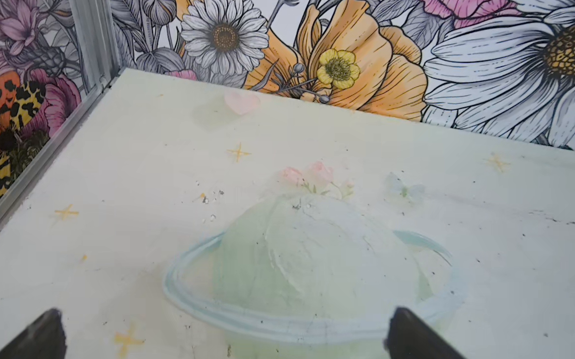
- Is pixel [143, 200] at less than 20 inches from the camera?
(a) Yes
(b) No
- (a)
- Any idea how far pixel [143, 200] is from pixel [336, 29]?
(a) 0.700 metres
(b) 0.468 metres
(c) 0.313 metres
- (c)
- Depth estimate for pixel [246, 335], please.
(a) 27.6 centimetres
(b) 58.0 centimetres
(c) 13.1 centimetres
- (a)
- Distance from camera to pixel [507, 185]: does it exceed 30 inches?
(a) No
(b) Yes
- (a)
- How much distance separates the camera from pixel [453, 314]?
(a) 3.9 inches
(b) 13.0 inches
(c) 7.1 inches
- (b)
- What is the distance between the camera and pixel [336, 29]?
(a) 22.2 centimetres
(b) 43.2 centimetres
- (b)
